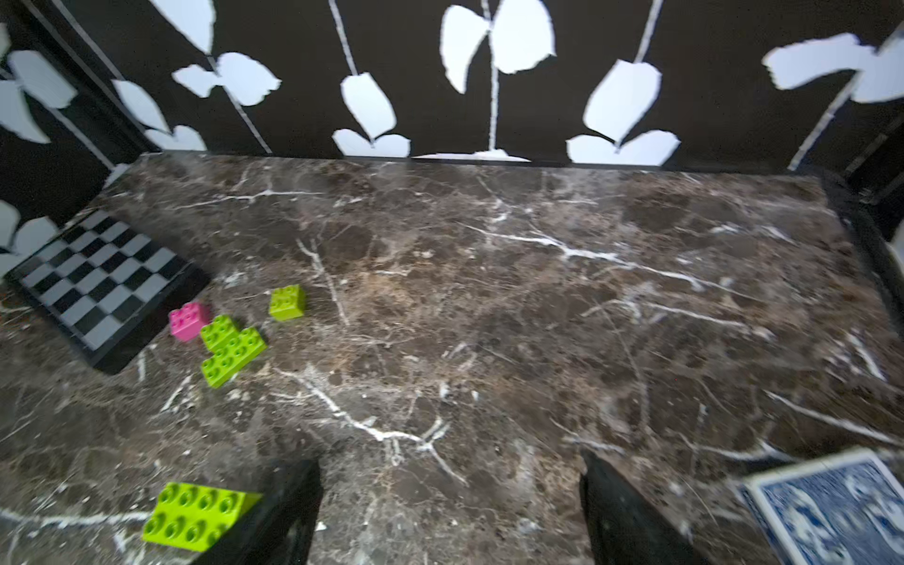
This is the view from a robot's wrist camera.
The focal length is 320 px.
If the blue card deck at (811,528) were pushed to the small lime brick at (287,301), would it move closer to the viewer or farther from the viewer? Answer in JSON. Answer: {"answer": "farther"}
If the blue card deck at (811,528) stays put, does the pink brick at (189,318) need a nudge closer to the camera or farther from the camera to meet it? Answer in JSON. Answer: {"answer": "closer"}
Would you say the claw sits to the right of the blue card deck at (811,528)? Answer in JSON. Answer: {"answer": false}
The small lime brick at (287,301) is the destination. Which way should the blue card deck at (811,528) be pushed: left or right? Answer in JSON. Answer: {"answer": "left"}
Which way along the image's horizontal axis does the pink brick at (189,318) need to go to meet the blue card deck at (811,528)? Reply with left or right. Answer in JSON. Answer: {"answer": "right"}
